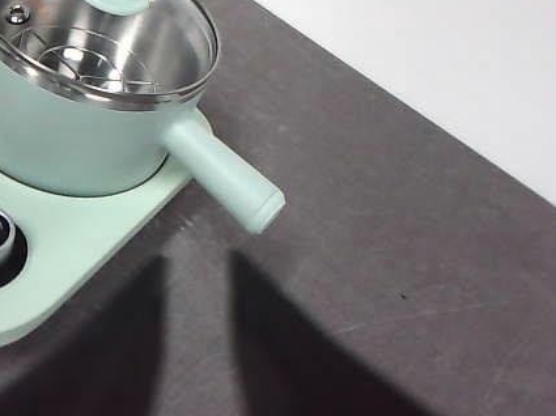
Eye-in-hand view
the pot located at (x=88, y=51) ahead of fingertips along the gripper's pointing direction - 29.5 centimeters
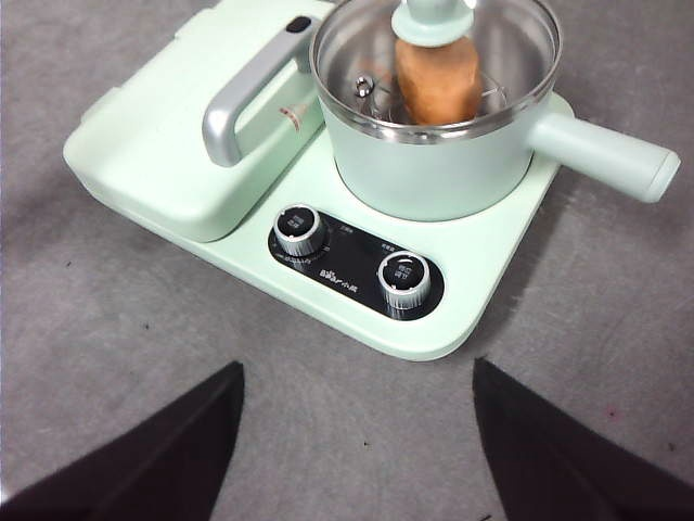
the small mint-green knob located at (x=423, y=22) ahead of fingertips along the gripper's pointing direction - 21.4 centimeters
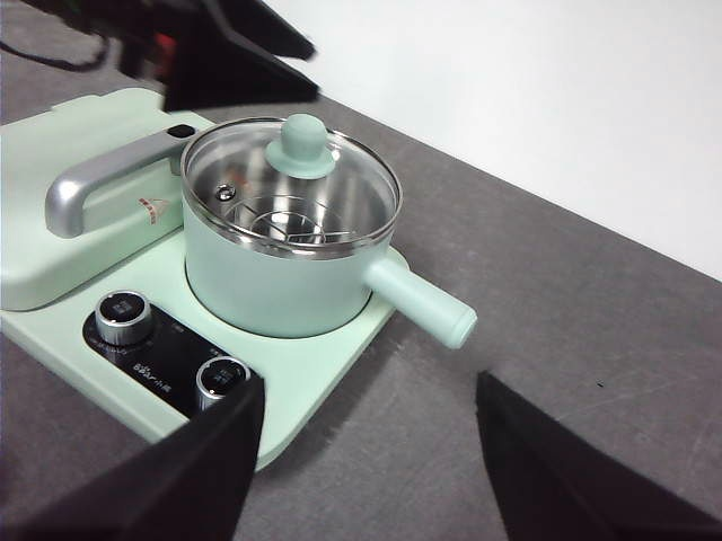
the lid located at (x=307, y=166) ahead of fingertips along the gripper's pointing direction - 24.1 centimeters
